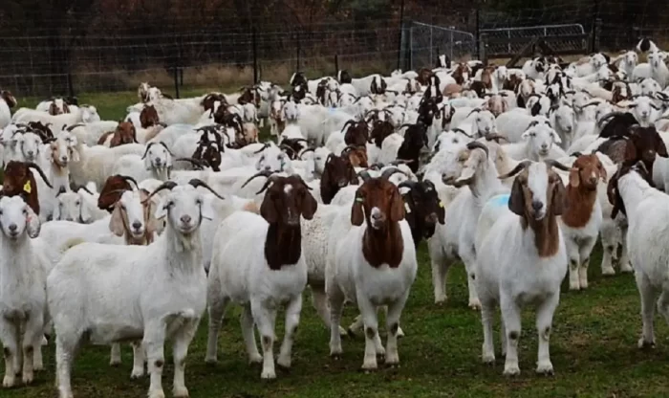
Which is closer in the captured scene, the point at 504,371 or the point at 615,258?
the point at 504,371

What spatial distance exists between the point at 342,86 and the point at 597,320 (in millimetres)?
20738

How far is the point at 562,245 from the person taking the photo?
8.30m

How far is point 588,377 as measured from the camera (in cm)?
813

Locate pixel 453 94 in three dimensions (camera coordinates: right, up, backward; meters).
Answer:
(2.84, 2.50, -26.48)

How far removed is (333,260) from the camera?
380 inches

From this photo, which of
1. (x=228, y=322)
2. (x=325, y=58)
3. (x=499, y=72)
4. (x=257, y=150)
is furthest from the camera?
(x=325, y=58)

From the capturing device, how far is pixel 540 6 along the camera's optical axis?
150ft

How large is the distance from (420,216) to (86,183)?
8667 millimetres

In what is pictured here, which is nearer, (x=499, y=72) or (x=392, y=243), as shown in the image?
(x=392, y=243)

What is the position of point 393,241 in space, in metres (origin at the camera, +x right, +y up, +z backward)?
(0.47, -0.34, -8.84)

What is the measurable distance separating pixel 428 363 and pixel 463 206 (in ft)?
8.11

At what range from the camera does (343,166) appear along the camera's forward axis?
43.2 feet

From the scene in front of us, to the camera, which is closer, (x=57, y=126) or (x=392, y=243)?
(x=392, y=243)

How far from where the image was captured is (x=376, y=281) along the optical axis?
8844 mm

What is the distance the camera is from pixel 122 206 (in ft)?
34.6

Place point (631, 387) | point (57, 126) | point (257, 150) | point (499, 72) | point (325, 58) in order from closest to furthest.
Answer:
1. point (631, 387)
2. point (257, 150)
3. point (57, 126)
4. point (499, 72)
5. point (325, 58)

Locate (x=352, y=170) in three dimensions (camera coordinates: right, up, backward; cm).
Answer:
(21, 34, -1336)

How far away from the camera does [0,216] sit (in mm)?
9094

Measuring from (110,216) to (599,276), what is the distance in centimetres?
534

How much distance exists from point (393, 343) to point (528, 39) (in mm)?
31994

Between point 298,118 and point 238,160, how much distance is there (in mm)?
7534

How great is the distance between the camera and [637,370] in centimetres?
821
